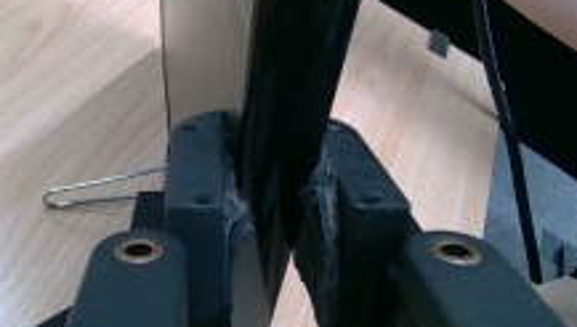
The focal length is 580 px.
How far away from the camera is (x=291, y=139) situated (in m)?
0.088

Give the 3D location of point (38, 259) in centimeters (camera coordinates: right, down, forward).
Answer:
(-12.5, 4.8, 27.5)

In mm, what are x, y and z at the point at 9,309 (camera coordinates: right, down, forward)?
(-129, 68, 253)

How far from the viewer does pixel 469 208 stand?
461 millimetres

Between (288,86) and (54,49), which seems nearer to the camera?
(288,86)

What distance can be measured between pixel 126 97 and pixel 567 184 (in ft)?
5.537

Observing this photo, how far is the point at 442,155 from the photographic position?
492 millimetres

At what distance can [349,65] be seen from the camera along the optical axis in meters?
0.523

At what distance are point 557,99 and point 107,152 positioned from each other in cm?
106.4

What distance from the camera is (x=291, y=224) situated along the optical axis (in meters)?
0.098

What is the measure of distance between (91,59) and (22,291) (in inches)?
7.11

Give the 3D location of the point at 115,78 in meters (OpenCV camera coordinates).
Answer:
(-0.118, -0.058, 0.382)

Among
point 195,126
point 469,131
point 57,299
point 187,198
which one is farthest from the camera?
point 469,131

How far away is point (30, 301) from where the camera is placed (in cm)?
26.0

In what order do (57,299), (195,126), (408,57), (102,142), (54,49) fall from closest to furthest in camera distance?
(195,126) < (57,299) < (102,142) < (54,49) < (408,57)

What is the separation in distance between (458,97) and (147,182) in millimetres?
342

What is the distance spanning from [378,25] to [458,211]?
0.231m

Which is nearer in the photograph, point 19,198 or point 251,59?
point 251,59

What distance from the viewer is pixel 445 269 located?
0.074 m

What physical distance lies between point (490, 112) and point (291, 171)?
1.698 feet

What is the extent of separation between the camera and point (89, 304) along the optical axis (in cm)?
6.3

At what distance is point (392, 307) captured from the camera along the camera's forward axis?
0.277 ft

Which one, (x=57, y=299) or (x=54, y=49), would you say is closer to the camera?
(x=57, y=299)
